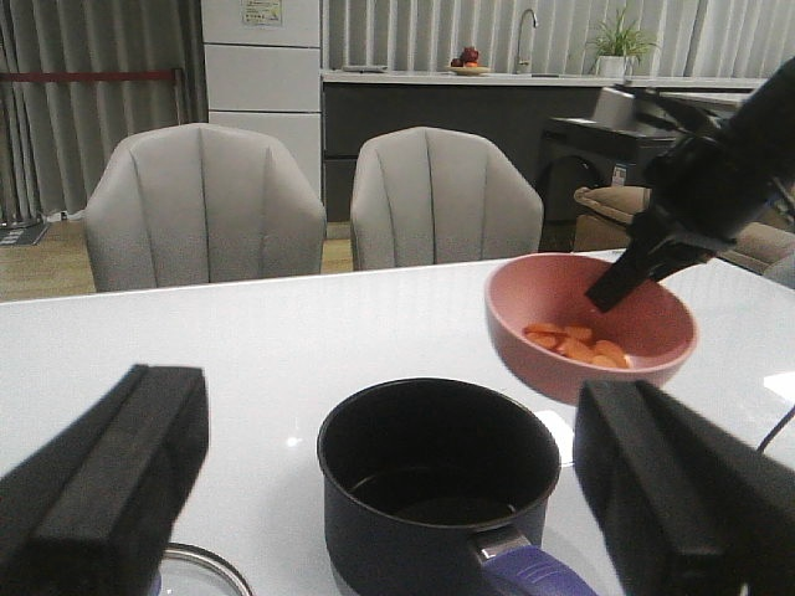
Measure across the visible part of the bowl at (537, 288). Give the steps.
Physical span ~ 12.3 cm
Edge pixels: (492, 342), (680, 301)
Apparent span = sqrt((680 - 492)**2 + (342 - 301)**2) = 192 px
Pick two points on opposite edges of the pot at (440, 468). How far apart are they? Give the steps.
Physical span ~ 14.8 cm
Edge pixels: (325, 488), (555, 486)
Apparent span = sqrt((555 - 325)**2 + (488 - 486)**2) = 230 px
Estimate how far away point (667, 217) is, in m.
0.355
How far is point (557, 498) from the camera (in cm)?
50.2
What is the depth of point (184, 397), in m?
0.090
